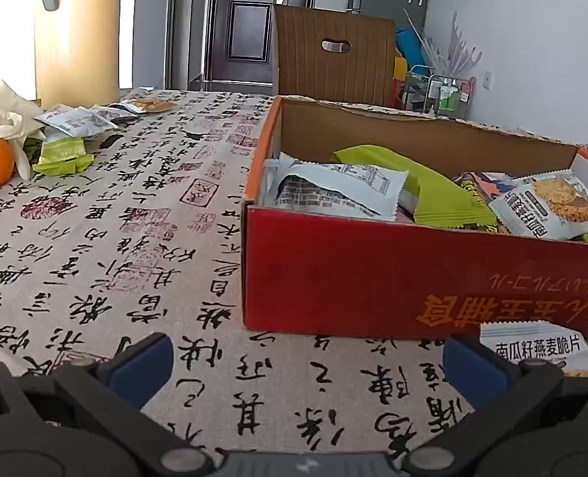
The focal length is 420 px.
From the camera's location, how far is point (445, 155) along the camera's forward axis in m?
0.387

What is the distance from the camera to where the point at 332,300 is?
197 millimetres

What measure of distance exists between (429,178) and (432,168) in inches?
5.83

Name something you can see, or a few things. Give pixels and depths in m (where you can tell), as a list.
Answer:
- oat crisp packet (533, 348)
- red cardboard box (427, 292): 0.192 m
- wooden chair (335, 54): 1.160 m
- tan thermos jug (77, 8): 0.472 m

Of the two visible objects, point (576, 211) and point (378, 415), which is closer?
point (378, 415)

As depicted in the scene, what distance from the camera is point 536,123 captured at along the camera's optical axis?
1.406 metres

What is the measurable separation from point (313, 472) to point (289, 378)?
134 millimetres

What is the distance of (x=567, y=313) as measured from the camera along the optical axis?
0.201m

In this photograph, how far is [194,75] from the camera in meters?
4.112

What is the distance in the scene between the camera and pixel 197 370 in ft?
0.606

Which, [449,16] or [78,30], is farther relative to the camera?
[449,16]

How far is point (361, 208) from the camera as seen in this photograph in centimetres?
21.9

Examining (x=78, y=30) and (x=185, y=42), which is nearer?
(x=78, y=30)

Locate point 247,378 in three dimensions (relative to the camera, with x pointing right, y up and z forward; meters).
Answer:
(-0.021, -0.063, 0.184)

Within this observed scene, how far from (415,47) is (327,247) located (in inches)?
106.47

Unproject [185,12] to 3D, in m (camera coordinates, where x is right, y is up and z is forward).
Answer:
(-1.020, 2.076, 3.437)

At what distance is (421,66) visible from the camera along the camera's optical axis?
7.384 feet

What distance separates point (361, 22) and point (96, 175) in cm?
107.9
